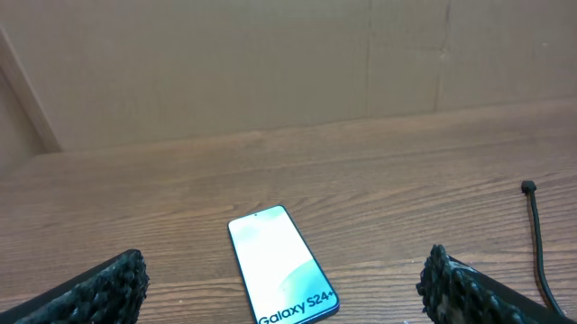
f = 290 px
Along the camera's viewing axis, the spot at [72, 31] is 53.0 cm out.
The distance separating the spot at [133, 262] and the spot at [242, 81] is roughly 53.1 cm.
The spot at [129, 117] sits 60.7 cm from the camera.
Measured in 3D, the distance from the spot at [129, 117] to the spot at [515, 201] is 67.4 cm.
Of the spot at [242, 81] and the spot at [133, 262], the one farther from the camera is the spot at [242, 81].
